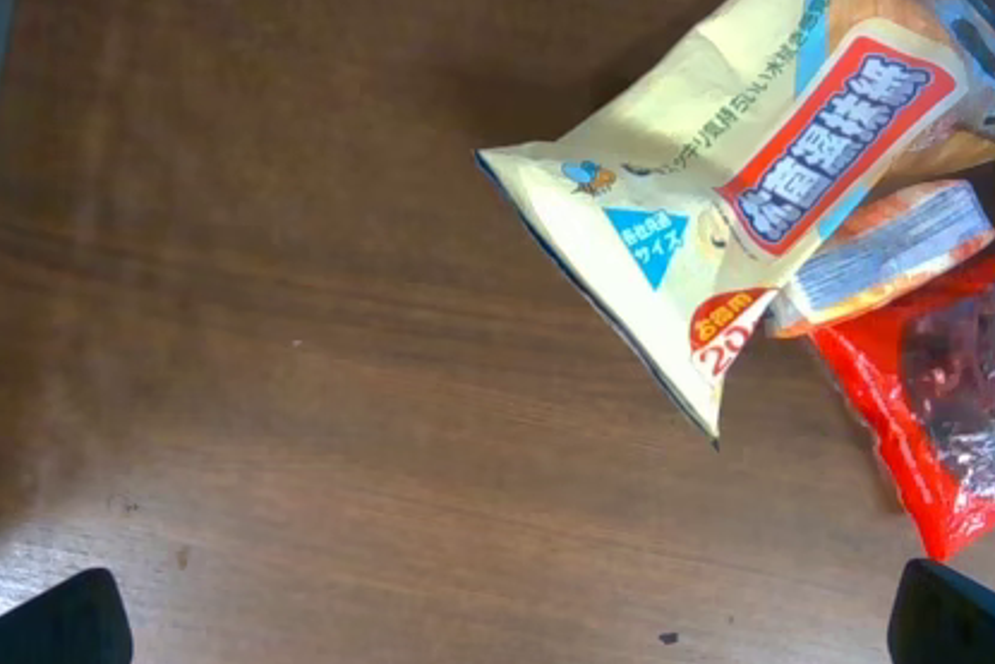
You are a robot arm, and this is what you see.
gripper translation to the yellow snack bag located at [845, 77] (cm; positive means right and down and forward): [12, -3, 22]
